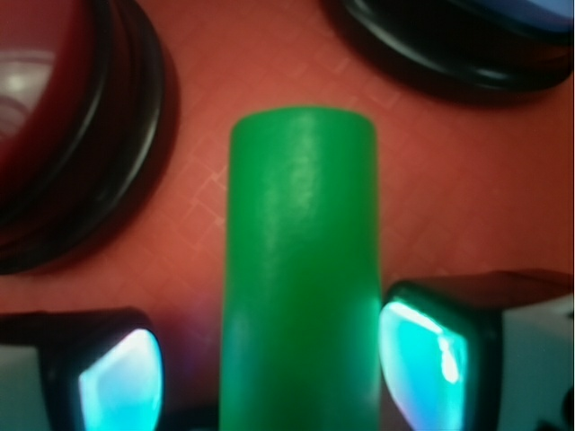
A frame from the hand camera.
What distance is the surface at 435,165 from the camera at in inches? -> 3 in
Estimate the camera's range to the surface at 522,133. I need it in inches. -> 3 in
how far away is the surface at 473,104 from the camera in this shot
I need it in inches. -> 3 in
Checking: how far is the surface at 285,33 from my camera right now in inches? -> 3 in
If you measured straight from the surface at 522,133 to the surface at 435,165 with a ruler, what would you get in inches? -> 1 in
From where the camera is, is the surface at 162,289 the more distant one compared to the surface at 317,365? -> Yes
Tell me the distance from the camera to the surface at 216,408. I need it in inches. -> 3 in
